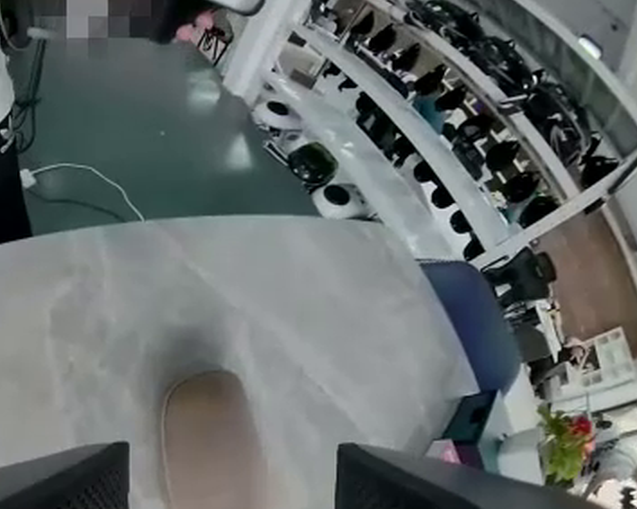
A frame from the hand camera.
Please report the distance between the lens and the case at x=215, y=464. Report lengths in cm.
Answer:
14cm, roughly.
Compute the norm of the vector from the spot at pixel x=198, y=128 to the case at x=215, y=464. Report lengths in cm.
Answer:
Close to 174cm.
Is the spot at pixel x=261, y=355 in front of the spot at pixel x=198, y=128, as seen from the camera? (Y/N)
Answer:
Y.
How much distance separates the camera from the spot at pixel x=432, y=141, in cm?
Answer:
Around 158cm.
What's the camera depth reading for the spot at pixel x=288, y=168, in cm?
Answer:
About 179cm.
is the spot at pixel x=475, y=383 nearer to camera compared to the spot at pixel x=175, y=418
(Y/N)
Answer:
N.
